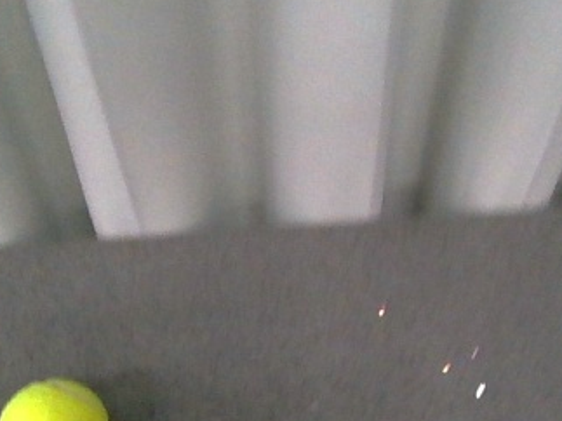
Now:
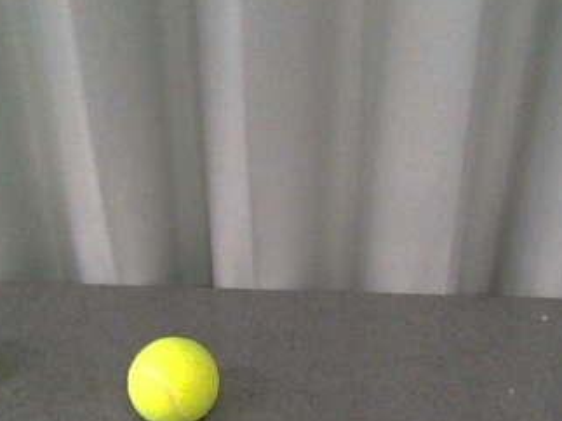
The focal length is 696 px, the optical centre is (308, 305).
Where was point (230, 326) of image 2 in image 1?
[118, 302]
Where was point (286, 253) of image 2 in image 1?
[174, 193]
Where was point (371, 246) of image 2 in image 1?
[277, 173]
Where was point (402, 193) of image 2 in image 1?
[310, 117]
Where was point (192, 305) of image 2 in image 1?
[68, 272]
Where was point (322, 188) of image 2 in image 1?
[209, 115]
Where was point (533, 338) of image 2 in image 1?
[469, 280]
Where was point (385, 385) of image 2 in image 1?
[305, 375]
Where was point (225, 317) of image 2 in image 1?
[110, 288]
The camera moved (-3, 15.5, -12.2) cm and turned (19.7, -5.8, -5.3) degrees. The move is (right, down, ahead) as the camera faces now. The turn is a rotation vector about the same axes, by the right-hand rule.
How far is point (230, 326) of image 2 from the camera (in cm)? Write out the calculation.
Match in image 1: (118, 302)
Lens distortion: small
Without the rotation = (118, 302) rotated by (-19.7, 5.8, 5.3) degrees = (174, 532)
Shift in y = 532 - 326 = 206 px
Pixels from centre = 532 - 305 = 227 px
Depth = (focal length * move down - pixels from centre * move ahead) / shift = (696 * 15.5 - 227 * (-12.2)) / 206 = (10788 - (-2769.4)) / 206 = 13557.4 / 206 = 65.8 cm
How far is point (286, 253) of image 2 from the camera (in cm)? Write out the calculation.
Match in image 1: (174, 193)
Lens distortion: small
Without the rotation = (174, 193) rotated by (-19.7, 5.8, 5.3) degrees = (246, 426)
Shift in y = 426 - 253 = 173 px
Pixels from centre = 426 - 305 = 121 px
Depth = (focal length * move down - pixels from centre * move ahead) / shift = (696 * 15.5 - 121 * (-12.2)) / 173 = (10788 - (-1476.2)) / 173 = 12264.2 / 173 = 70.9 cm
